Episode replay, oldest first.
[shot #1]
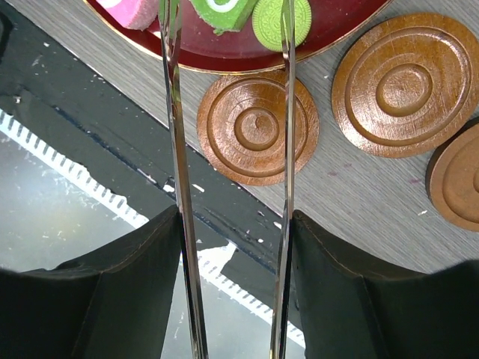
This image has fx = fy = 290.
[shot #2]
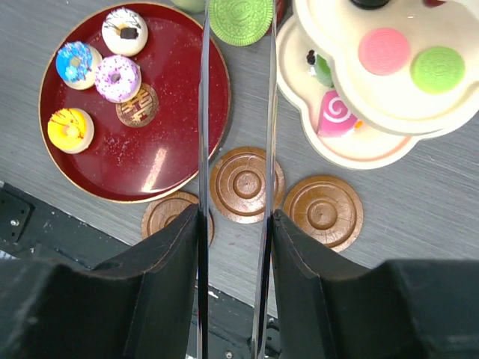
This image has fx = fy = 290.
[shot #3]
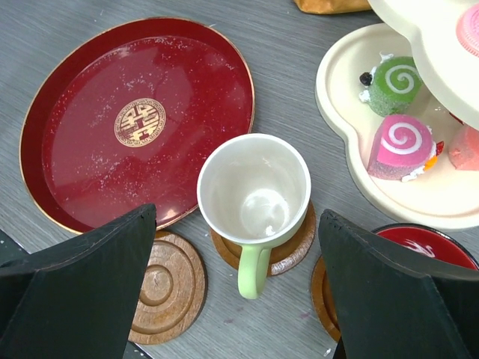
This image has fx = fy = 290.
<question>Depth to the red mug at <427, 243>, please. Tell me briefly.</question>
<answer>About 8.0in.</answer>
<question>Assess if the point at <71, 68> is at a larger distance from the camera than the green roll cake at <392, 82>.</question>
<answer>Yes.</answer>
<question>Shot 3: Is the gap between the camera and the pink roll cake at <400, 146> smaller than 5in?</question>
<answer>No.</answer>
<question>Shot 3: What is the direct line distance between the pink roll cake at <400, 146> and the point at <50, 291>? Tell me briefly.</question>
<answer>They're about 11.3in apart.</answer>
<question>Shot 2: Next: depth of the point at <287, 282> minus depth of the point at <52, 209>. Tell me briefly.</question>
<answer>Estimated -15.3in.</answer>
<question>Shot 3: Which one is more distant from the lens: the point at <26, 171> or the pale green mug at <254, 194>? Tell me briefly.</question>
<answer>The point at <26, 171> is more distant.</answer>
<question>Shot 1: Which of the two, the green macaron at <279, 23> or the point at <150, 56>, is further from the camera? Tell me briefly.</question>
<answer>My answer is the point at <150, 56>.</answer>
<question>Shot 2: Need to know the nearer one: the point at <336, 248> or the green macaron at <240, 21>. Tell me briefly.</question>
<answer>The green macaron at <240, 21>, I think.</answer>
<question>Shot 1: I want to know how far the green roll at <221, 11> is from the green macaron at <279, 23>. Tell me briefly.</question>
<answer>Somewhere around 1.8in.</answer>
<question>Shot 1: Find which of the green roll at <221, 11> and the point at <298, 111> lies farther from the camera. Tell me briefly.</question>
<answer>The point at <298, 111> is further away.</answer>
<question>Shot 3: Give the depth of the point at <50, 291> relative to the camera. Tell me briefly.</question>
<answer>Close to 2.7in.</answer>
